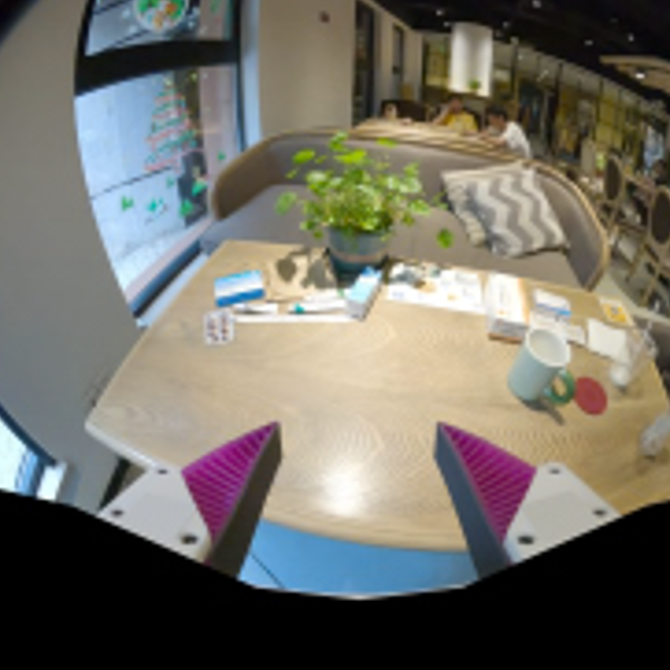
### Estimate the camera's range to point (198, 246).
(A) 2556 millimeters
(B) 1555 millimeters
B

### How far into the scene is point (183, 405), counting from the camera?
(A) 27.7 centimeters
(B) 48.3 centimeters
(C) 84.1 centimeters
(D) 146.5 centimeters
B

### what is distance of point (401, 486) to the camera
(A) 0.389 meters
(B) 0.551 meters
A

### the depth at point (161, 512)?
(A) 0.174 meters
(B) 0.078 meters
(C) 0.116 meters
B

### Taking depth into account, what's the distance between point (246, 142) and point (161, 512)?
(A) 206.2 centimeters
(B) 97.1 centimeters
A

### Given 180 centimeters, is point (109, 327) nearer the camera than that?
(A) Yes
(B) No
A

